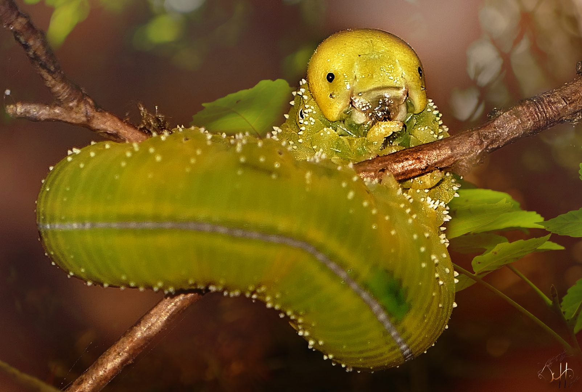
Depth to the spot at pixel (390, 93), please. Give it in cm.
2 centimeters
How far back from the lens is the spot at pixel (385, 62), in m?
0.02 meters
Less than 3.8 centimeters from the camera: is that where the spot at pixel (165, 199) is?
yes
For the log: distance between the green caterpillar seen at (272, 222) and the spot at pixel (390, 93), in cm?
1 centimeter
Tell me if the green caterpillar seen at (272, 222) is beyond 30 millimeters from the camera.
no
